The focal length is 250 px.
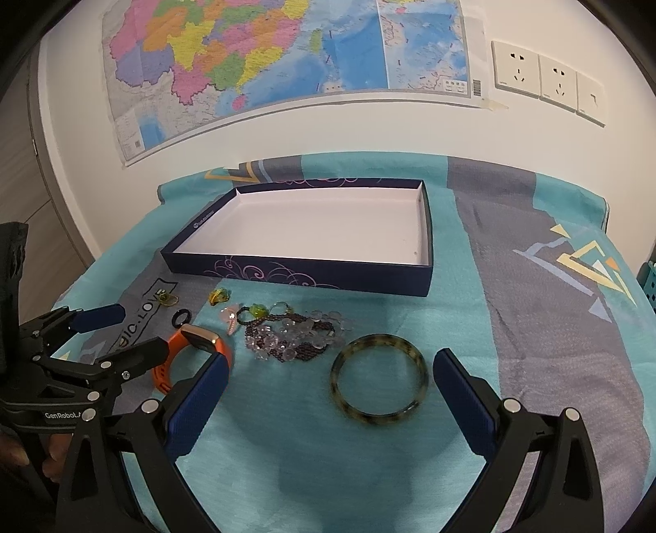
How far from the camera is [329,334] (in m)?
0.173

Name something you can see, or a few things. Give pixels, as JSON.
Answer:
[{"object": "mottled tortoiseshell bangle", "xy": [378, 380]}, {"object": "map", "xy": [286, 58]}]

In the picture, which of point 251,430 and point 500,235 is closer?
point 251,430

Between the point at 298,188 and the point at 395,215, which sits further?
the point at 298,188

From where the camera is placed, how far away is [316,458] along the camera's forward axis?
4.54 inches

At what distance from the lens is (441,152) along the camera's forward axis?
34.5 centimetres

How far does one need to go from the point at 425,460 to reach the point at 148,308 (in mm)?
291

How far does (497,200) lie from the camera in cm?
33.0

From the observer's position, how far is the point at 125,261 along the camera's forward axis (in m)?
0.324

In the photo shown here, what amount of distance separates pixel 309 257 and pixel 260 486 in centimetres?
20.4

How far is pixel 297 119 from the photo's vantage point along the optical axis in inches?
14.73

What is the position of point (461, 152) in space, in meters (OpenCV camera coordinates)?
(0.219, -0.216, 0.332)

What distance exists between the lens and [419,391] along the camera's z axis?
0.136 meters

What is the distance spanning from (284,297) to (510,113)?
1.429ft

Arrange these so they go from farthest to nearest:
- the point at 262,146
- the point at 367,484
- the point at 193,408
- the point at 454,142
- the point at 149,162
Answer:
1. the point at 149,162
2. the point at 262,146
3. the point at 454,142
4. the point at 367,484
5. the point at 193,408

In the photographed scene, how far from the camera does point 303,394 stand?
0.147 m

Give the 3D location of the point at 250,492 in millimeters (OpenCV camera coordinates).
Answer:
(-45, 118, 101)

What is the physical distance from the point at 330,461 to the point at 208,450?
78mm
